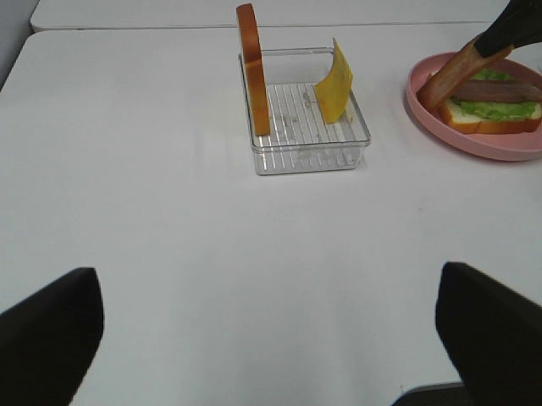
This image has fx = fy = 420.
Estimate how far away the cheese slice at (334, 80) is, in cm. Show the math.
Physical size ≈ 8.2 cm
Edge pixels: (323, 118), (342, 54)
Apparent size = √((342 - 323)² + (118 - 54)²) = 67 px
Distance from the camera = focal length · physical size / apparent size = 420 · 8.2 / 67 = 51.4 cm
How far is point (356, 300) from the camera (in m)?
0.377
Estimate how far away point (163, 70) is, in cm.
60.7
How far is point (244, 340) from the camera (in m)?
0.351
